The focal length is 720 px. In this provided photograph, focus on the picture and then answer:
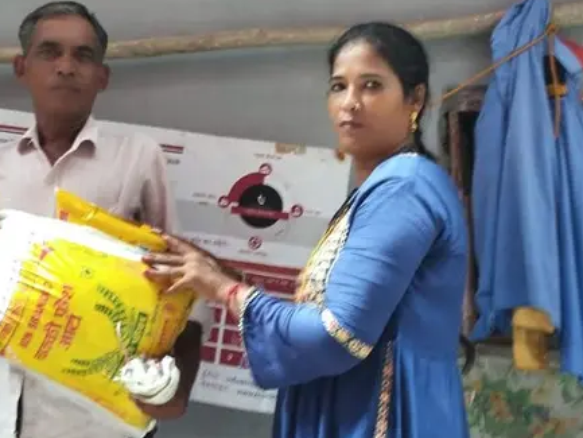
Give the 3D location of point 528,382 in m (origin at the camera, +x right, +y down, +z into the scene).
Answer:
(0.60, 0.42, 1.86)

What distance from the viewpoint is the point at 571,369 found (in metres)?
1.62

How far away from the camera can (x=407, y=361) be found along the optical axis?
1025 millimetres

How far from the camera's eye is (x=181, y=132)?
69.3 inches

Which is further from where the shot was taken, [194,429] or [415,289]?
[194,429]

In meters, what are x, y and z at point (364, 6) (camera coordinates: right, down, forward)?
(0.19, -0.55, 1.87)

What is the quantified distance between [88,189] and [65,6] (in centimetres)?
37

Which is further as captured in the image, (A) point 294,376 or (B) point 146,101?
(B) point 146,101

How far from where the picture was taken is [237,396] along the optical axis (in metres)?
1.75

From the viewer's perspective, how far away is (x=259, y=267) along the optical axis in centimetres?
176

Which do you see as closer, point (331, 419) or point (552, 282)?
point (331, 419)

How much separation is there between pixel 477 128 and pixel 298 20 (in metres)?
0.54

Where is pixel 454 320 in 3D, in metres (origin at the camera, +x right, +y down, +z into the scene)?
(0.24, 0.15, 1.09)

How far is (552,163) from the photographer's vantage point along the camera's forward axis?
1.66 meters

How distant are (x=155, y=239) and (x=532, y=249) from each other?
2.84 ft

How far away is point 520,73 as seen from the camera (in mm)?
1696

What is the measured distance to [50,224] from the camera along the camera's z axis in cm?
113

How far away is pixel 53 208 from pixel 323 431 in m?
0.71

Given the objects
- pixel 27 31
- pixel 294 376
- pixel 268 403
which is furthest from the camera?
pixel 268 403

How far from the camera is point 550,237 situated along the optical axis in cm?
162

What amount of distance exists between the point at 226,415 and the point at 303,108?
2.68ft

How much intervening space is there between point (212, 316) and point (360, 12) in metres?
0.90

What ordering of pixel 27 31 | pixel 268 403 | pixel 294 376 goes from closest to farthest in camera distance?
pixel 294 376 < pixel 27 31 < pixel 268 403
